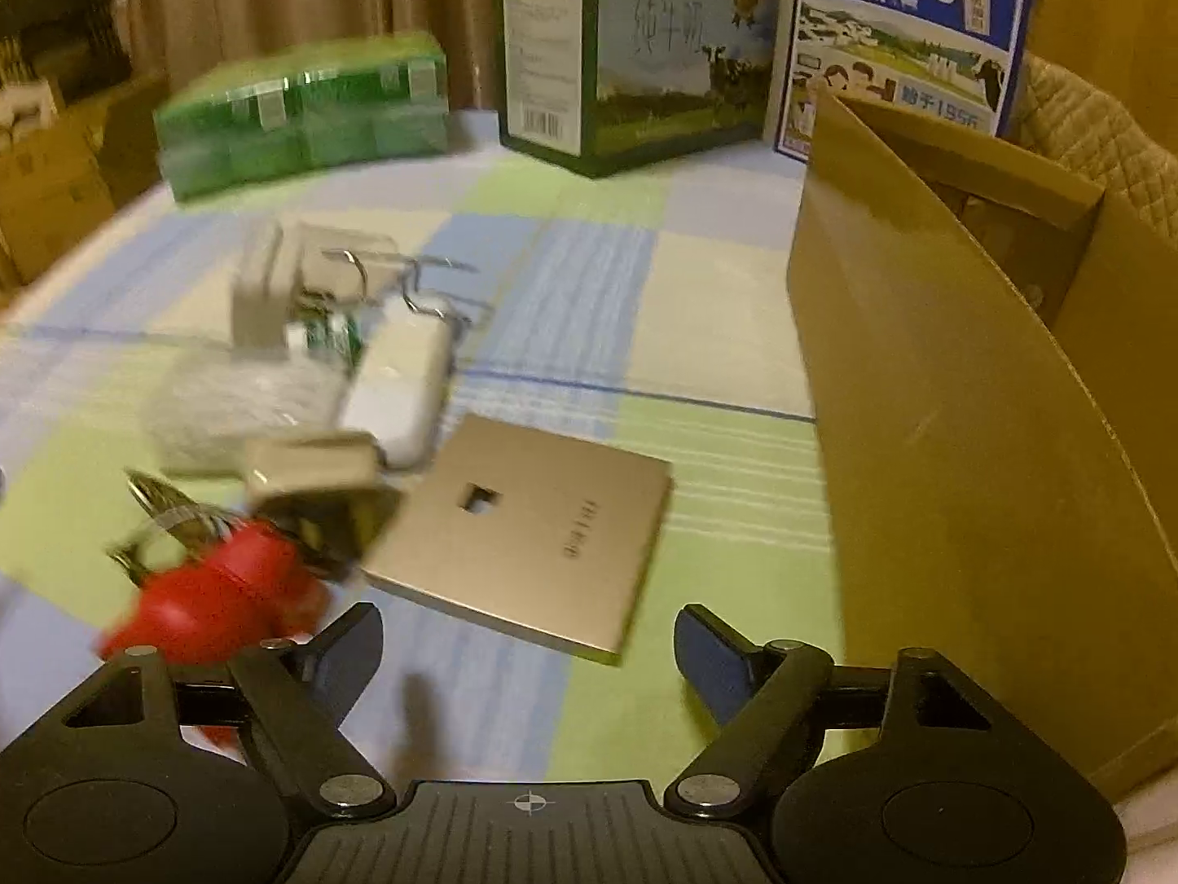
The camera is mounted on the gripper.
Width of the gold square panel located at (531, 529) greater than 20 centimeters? No
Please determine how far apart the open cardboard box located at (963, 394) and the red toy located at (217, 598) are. It comes to 21 centimeters.
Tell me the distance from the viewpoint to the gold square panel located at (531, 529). The depth is 21 centimeters.
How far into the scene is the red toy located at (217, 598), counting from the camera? The red toy located at (217, 598) sits about 16 centimeters away.
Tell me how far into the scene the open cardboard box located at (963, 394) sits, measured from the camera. Somewhere near 12 centimeters.
